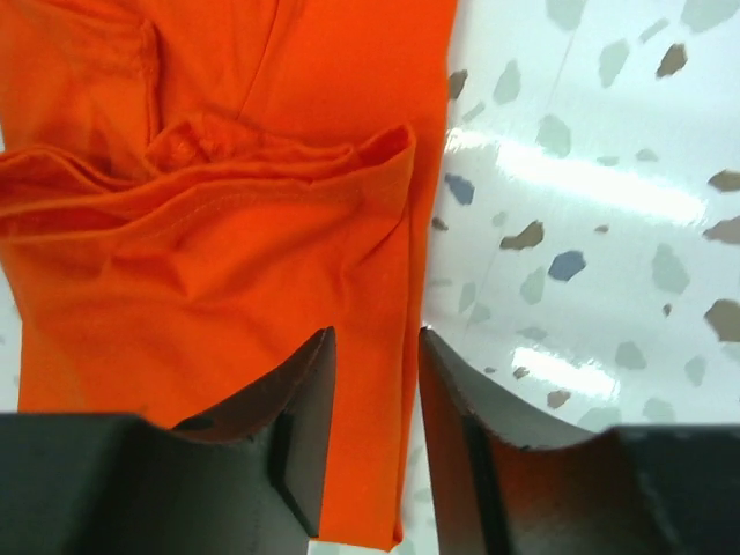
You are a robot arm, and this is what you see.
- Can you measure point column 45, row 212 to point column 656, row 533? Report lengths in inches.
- 8.8 inches
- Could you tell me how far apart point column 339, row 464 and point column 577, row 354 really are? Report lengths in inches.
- 4.9 inches
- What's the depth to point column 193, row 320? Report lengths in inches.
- 8.4 inches
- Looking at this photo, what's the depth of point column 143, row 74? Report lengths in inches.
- 7.3 inches
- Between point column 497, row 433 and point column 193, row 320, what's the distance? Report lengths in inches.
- 7.1 inches
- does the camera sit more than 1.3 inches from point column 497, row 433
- yep
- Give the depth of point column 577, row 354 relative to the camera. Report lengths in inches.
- 8.1 inches
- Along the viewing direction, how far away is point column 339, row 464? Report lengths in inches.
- 8.8 inches
